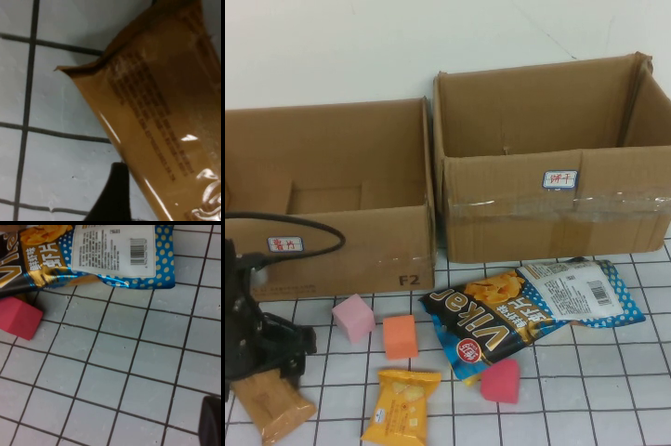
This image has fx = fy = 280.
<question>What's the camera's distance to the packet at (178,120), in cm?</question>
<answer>13</answer>
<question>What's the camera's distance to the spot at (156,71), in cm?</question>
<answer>12</answer>
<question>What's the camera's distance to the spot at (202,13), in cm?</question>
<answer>13</answer>
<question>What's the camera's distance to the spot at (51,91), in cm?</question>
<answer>14</answer>
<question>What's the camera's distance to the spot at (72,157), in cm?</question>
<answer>14</answer>
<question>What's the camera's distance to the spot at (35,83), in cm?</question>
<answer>13</answer>
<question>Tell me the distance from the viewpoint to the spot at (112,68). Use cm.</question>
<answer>12</answer>
